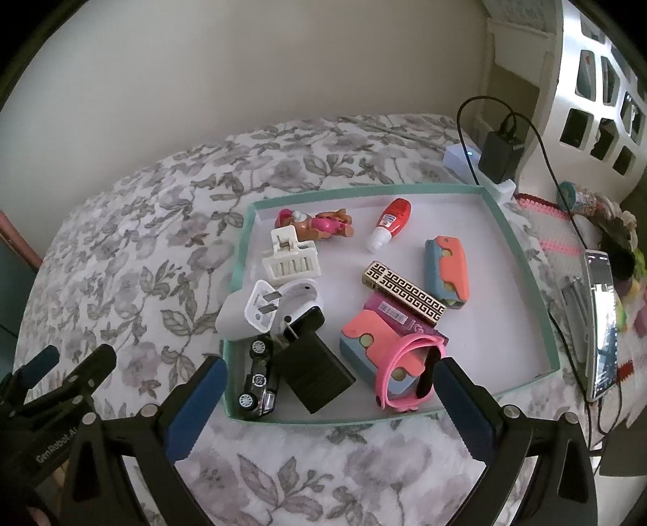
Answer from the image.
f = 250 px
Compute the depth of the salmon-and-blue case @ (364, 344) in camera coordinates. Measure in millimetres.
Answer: 190 millimetres
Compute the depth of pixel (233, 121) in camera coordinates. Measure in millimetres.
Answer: 452 millimetres
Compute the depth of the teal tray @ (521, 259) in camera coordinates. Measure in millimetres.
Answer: 206 millimetres
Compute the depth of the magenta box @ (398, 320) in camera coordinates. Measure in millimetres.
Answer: 203 millimetres
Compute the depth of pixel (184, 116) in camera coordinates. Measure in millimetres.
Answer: 417 millimetres
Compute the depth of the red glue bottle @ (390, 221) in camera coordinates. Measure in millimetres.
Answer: 247 millimetres
